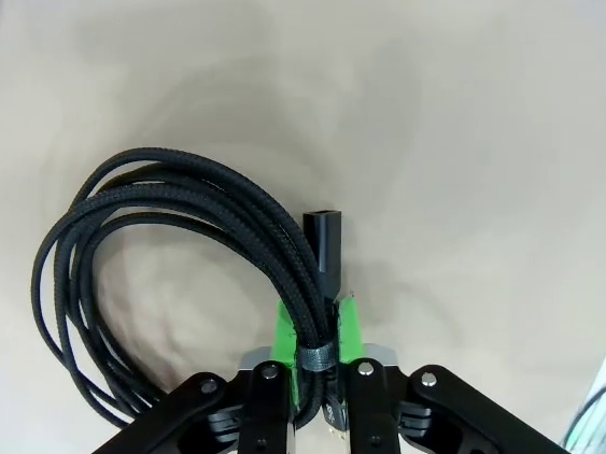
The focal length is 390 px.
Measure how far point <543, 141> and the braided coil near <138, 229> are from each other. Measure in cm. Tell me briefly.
Between point <543, 141> and the braided coil near <138, 229>, the distance is 17.6 centimetres.
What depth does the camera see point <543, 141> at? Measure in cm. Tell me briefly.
The z-distance from the camera to point <543, 141> is 13.8 centimetres.
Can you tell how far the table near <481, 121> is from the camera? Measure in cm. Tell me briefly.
The table near <481, 121> sits 13.8 centimetres from the camera.
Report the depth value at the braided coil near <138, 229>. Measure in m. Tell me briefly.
From the viewpoint of this photo, the braided coil near <138, 229> is 0.160 metres away.
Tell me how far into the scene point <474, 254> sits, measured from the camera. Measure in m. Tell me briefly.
Point <474, 254> has a depth from the camera of 0.154 metres.
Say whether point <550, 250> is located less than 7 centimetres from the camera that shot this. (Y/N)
N
